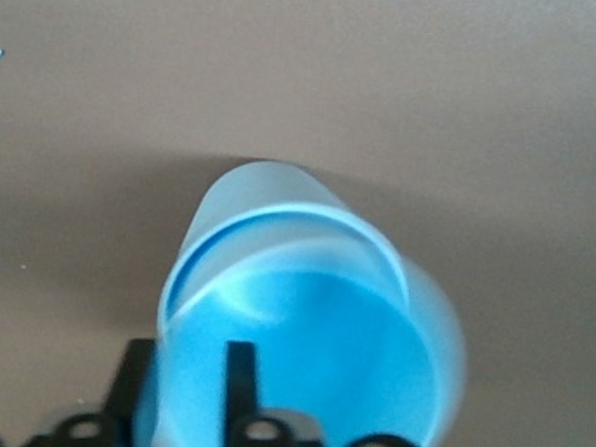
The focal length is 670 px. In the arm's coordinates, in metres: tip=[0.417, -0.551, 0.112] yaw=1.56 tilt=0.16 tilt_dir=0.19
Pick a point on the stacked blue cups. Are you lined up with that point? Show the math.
Stacked blue cups: at (307, 335)
Spot straight below the gripper: (191, 384)
Error right in the image ~ 0.037 m
Error up in the image ~ -0.016 m (measured in the arm's xy plane; from this camera angle, the point appears above the landing spot)
Image right, in the arm's axes = (cos(yaw), sin(yaw)) = (cos(1.56), sin(1.56)) = (0.011, 1.000)
Image up, in the arm's axes = (-sin(yaw), cos(yaw)) = (-1.000, 0.011)
Move = error right * image right + error up * image up = 0.037 * (0.011, 1.000) + (-0.016) * (-1.000, 0.011) = (0.016, 0.037) m
Goal = tip + move = (0.417, -0.551) + (0.016, 0.037) = (0.433, -0.514) m
Length of the move = sqrt(0.016**2 + 0.037**2) = 0.040 m
Lined up (within 0.02 m)? 0.040 >= 0.02, so no
